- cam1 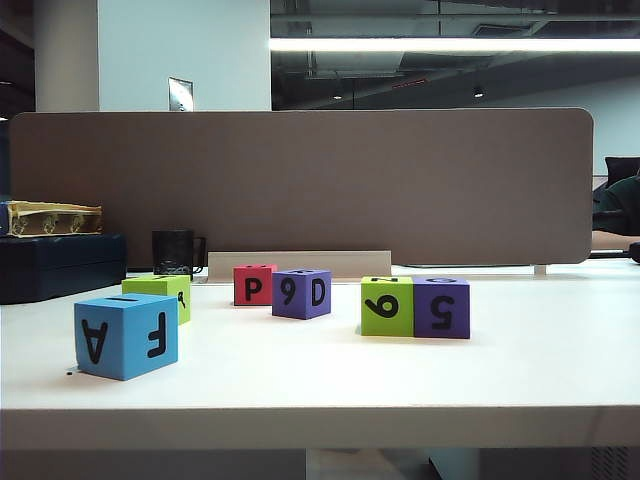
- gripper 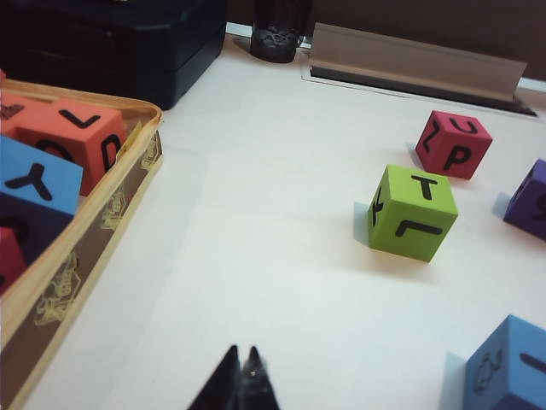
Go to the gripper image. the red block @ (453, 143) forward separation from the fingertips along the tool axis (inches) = 12.5
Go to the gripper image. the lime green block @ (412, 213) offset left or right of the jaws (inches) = right by 4.1
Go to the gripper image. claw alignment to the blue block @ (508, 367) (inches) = right by 4.7, down by 3.1
